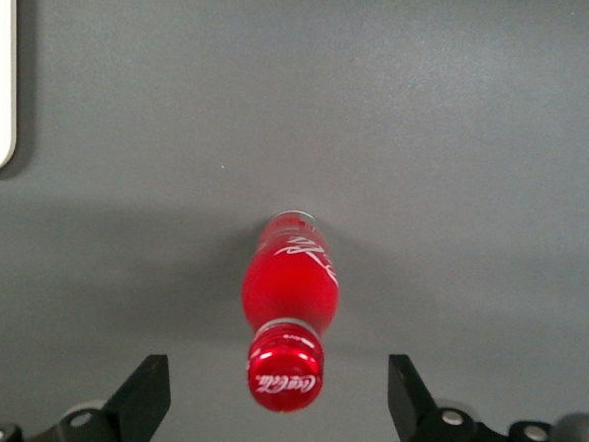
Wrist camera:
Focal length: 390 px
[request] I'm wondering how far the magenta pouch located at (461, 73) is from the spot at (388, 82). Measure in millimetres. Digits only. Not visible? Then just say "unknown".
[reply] unknown
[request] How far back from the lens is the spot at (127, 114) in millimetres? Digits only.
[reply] 292
